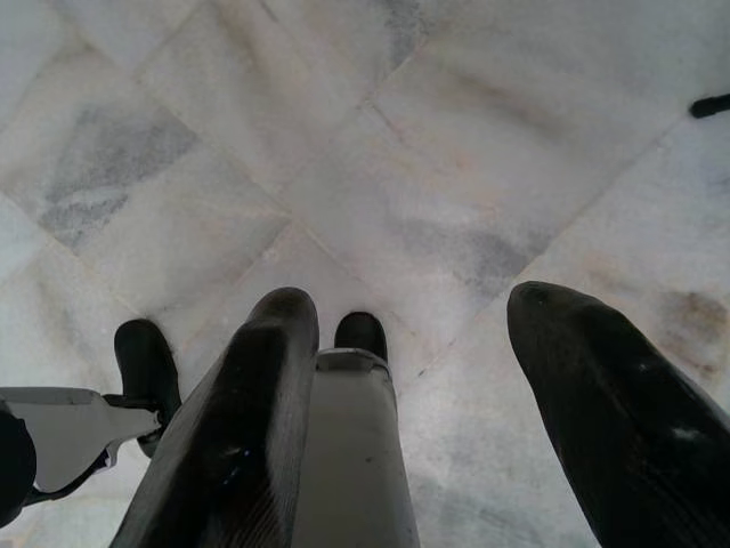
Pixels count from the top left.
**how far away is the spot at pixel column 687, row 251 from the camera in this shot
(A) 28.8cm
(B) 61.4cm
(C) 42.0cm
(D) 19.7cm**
B

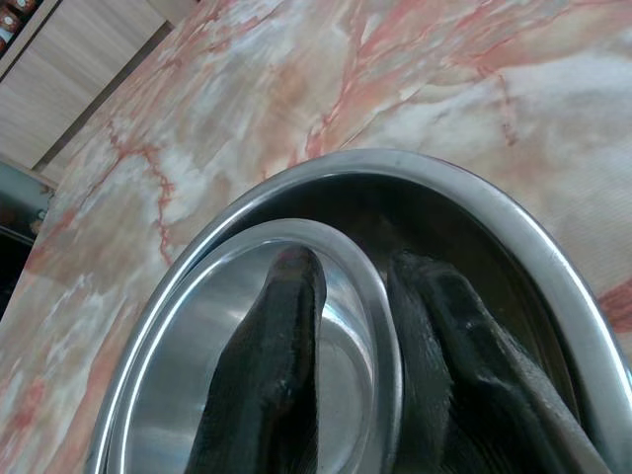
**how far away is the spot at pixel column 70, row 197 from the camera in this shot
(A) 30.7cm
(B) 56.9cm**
B

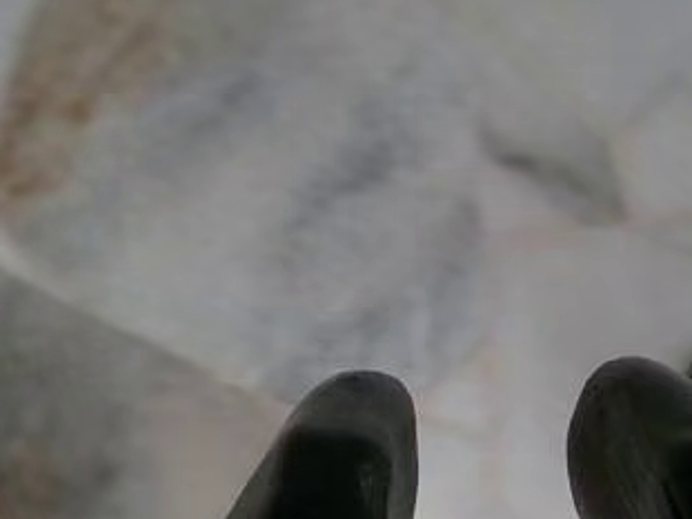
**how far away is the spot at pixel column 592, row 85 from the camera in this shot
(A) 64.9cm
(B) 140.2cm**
A

